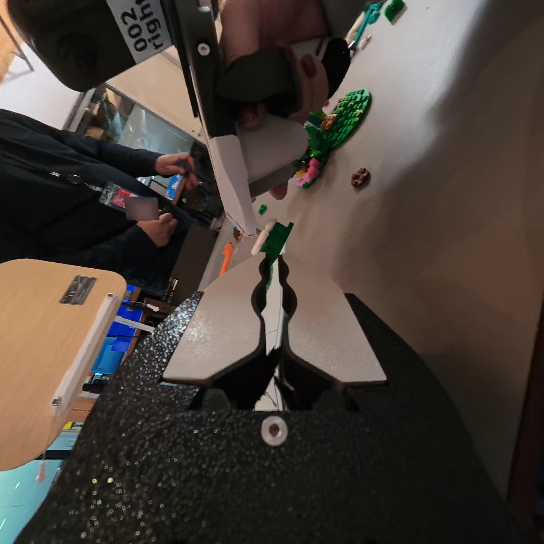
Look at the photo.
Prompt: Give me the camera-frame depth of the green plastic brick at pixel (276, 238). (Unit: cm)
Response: 14.4 cm

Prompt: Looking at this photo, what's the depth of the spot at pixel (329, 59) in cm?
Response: 15.6 cm

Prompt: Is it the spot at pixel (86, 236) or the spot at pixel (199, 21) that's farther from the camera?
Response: the spot at pixel (86, 236)

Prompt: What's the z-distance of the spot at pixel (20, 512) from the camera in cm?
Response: 315.8 cm

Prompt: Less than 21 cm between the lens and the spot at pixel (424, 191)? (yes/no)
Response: yes

